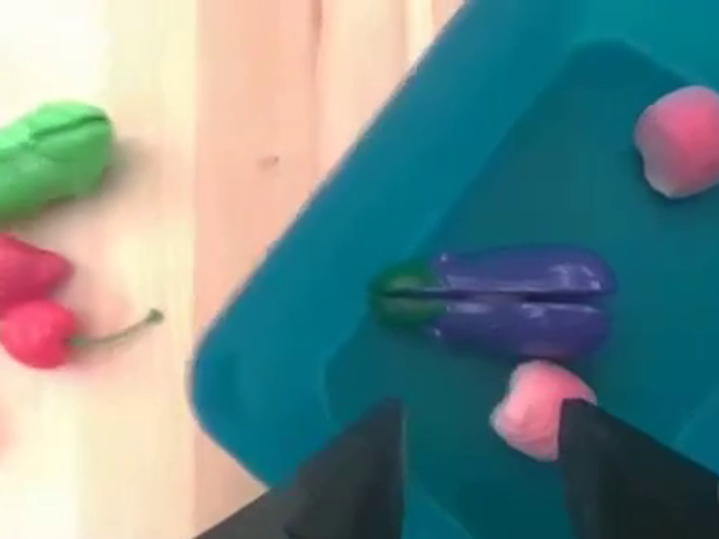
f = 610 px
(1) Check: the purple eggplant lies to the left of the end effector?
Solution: no
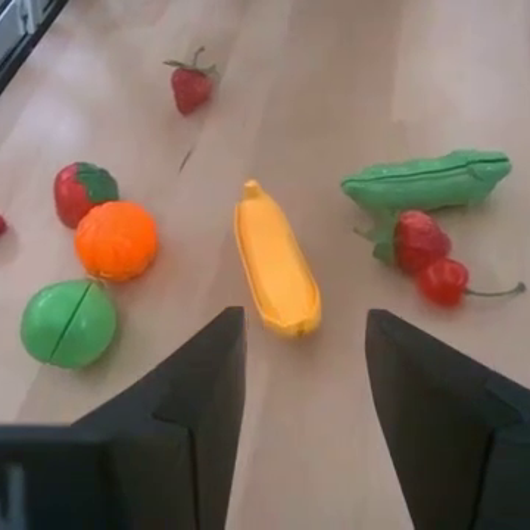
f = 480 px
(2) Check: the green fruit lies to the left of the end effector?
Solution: yes
